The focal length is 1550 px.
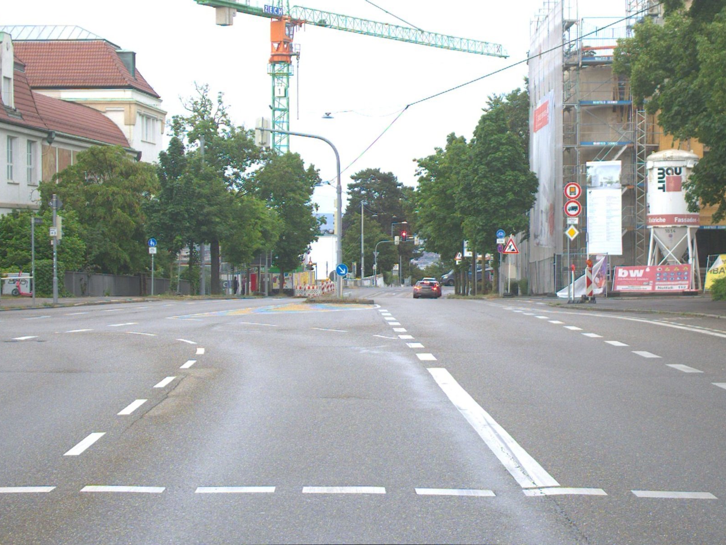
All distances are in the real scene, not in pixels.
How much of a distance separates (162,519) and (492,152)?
68474 millimetres

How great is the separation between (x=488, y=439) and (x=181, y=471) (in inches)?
120

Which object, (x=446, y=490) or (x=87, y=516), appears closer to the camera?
(x=87, y=516)

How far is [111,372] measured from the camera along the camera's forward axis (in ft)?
65.9

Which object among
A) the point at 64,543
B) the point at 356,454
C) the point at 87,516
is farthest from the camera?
the point at 356,454

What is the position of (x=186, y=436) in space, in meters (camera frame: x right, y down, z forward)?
(-1.45, 1.34, 12.81)

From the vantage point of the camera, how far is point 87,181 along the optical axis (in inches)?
3143

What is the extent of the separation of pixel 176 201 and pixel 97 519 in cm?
7036

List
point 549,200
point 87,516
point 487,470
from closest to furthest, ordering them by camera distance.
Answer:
point 87,516 → point 487,470 → point 549,200

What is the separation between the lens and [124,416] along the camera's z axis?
14.5 m

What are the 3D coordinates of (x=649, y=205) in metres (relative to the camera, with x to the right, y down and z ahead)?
(13.72, -3.18, 74.51)

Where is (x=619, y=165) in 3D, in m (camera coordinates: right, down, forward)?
(11.88, -4.90, 71.98)

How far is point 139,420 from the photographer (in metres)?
14.0

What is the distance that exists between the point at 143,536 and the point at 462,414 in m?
7.06

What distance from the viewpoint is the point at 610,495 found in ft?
32.4

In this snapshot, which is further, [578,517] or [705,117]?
[705,117]

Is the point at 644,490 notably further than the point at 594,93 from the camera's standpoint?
No

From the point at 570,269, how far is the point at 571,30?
12.7 metres

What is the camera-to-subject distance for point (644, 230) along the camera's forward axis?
76256 millimetres

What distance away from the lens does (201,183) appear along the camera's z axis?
78.1m

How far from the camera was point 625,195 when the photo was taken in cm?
7186

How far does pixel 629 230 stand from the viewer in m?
71.7

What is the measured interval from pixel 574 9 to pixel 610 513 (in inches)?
2698
